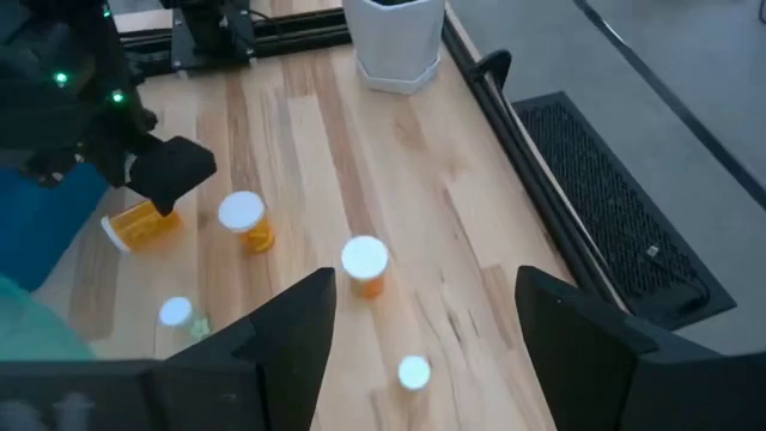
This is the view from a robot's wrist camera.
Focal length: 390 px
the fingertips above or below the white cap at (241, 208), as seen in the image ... Below.
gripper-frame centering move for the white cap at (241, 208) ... Left by 16.2 cm, down by 7.8 cm.
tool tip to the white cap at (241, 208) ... 33.3 cm.
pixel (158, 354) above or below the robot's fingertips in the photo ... Below.
